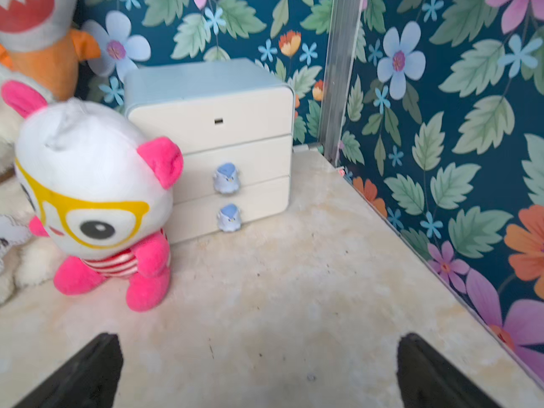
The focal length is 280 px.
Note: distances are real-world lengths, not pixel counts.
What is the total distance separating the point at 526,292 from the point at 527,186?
10.0 centimetres

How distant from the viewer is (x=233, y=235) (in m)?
0.351

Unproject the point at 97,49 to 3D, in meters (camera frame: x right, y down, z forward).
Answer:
(-0.224, -0.185, 0.339)

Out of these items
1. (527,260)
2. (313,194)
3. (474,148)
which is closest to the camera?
(527,260)

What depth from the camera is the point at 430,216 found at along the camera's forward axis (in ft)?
1.295

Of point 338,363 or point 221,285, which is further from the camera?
point 221,285

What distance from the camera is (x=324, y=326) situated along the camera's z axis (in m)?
0.274

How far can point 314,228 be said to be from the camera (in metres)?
0.376

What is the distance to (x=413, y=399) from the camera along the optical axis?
0.291ft

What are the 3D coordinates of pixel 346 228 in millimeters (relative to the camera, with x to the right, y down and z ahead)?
(97, 28, 383)

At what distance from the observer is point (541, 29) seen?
0.248 m

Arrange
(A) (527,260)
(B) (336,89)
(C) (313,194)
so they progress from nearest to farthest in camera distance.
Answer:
(A) (527,260) < (C) (313,194) < (B) (336,89)

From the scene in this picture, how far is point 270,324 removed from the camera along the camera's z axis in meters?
0.272

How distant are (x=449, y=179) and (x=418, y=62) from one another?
0.143m

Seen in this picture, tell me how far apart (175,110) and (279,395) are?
0.241m

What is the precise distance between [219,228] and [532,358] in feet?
1.113

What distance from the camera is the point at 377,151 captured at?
0.460m

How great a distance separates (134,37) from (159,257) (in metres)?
0.302

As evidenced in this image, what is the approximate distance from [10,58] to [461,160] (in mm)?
513

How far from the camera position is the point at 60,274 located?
27.0cm

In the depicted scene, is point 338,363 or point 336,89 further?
point 336,89

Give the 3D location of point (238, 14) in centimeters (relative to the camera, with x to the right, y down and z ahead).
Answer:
(-5.2, -26.6, 40.8)

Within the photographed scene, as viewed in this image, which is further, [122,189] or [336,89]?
[336,89]
